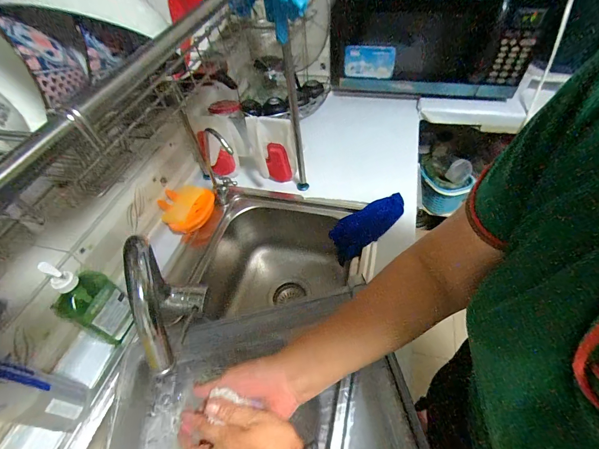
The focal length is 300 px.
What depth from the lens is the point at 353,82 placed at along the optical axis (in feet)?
3.098

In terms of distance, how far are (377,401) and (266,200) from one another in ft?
1.586

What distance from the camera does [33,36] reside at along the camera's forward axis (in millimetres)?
266

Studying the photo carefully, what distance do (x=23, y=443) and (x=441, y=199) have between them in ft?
4.103

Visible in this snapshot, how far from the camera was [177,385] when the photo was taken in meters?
0.505

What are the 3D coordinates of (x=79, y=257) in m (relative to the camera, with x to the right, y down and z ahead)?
(-0.376, 0.057, 0.521)

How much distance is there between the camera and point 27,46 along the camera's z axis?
253mm

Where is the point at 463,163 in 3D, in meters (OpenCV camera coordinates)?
(0.589, -0.220, 1.088)

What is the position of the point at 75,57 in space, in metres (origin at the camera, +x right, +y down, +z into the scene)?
(-0.225, -0.168, 0.306)

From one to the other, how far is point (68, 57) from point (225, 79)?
597mm

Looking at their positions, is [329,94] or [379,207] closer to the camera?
[379,207]

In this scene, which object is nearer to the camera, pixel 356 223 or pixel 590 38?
pixel 356 223

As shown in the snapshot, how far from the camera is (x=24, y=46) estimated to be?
25.1 cm

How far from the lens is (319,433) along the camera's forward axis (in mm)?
445

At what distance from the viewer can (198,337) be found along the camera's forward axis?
1.796ft

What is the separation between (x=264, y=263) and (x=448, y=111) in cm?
69.7

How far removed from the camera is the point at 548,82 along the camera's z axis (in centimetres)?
81.6

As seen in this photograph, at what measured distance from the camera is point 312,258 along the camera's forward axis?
82.8 cm

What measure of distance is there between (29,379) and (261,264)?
1.681 feet

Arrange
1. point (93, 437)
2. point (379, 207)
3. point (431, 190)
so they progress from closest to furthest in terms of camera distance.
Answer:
point (93, 437) < point (379, 207) < point (431, 190)

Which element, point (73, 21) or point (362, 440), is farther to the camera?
point (362, 440)

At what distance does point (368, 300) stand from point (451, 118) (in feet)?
2.496

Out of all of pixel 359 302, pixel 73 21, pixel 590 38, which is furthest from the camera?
pixel 590 38
